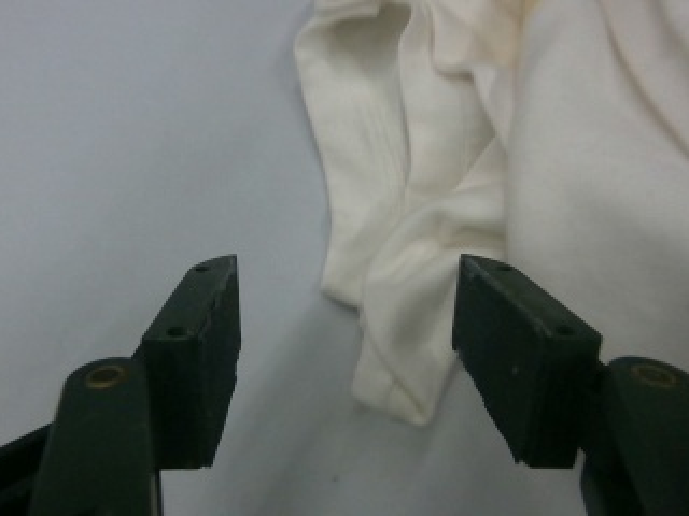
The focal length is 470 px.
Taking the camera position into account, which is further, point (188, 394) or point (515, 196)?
point (515, 196)

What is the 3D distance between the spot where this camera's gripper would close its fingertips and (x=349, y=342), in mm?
38

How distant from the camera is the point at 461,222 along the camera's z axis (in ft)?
0.486

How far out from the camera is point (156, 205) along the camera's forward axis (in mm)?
164

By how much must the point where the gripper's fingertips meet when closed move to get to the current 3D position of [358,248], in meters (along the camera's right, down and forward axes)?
(0.003, -0.011, 0.042)

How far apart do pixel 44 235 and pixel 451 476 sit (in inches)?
6.12

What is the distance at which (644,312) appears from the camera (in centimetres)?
13.2

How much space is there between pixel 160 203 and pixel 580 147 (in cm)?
14.4

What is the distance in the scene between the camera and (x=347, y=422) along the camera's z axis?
13.8 centimetres

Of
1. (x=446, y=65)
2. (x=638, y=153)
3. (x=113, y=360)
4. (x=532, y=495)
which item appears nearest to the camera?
(x=113, y=360)

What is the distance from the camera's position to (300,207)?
16.4cm

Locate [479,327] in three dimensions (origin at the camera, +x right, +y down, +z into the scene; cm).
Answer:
(2.5, 1.3, 9.0)

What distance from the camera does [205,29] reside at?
0.192 m

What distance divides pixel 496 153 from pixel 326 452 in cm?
11.4

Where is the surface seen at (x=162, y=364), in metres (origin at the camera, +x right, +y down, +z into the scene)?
(-0.027, 0.016, 0.068)

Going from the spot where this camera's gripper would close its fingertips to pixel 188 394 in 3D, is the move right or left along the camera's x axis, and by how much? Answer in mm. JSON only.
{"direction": "left", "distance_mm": 25}

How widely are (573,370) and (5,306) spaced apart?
0.546 ft

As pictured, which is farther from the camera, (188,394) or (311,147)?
(311,147)

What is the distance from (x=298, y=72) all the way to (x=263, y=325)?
0.101 metres

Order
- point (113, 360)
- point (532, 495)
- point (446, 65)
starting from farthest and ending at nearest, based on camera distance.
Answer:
point (446, 65) > point (532, 495) > point (113, 360)

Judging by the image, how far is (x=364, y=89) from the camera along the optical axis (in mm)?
178

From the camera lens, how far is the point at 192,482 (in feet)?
0.428

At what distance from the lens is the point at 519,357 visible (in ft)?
0.250

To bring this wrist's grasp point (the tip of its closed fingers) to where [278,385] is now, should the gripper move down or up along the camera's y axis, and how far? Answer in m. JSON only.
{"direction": "down", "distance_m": 0.032}

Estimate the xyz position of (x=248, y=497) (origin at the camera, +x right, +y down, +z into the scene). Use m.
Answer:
(-0.027, 0.068, 0.130)

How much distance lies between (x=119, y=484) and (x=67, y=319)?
120 millimetres
